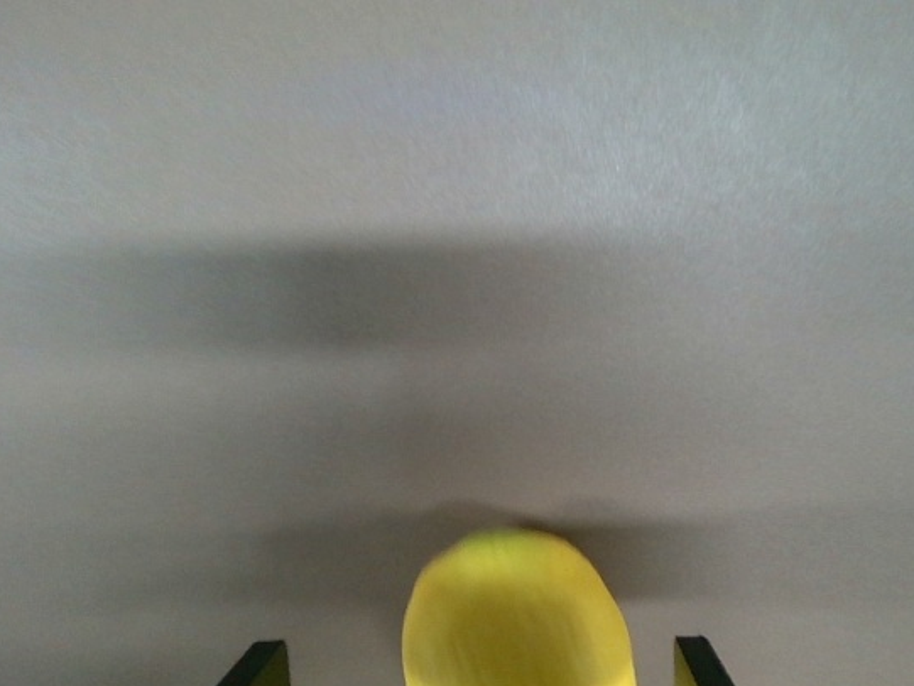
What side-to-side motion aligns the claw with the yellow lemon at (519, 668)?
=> 9 millimetres to the right
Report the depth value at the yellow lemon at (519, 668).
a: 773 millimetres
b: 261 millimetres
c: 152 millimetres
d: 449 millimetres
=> c
